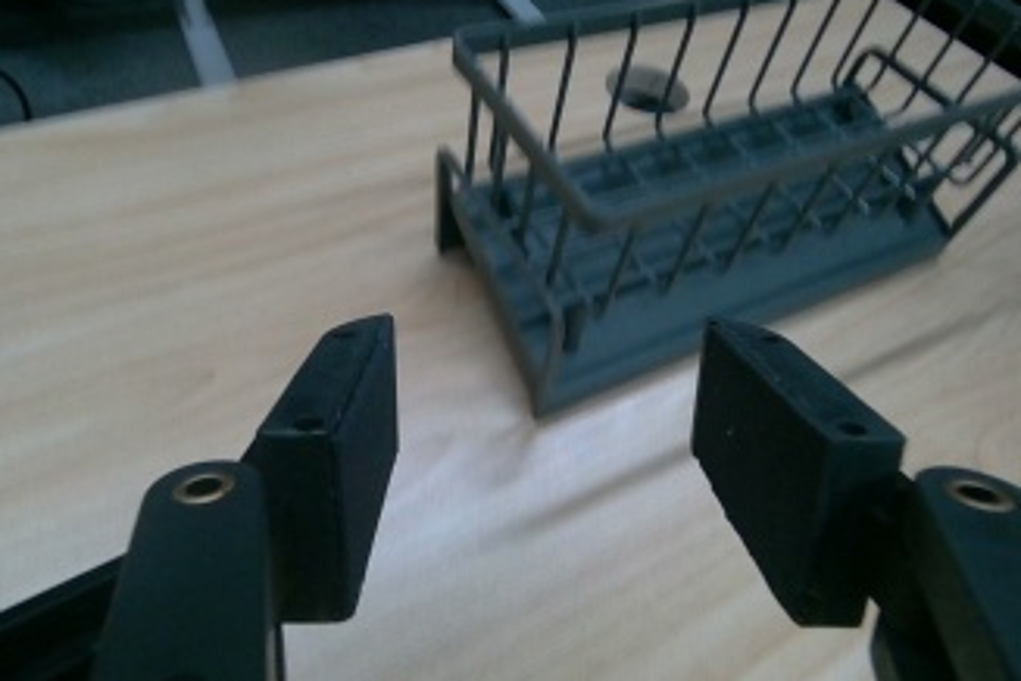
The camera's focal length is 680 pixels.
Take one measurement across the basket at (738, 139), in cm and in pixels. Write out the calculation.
Real size: about 25.2 cm
Opposite edges: (442, 247), (1020, 10)
Apparent size = sqrt((1020 - 442)^2 + (247 - 10)^2) = 625 px
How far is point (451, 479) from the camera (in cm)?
23.6
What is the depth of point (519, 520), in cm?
23.0
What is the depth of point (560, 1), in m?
1.65
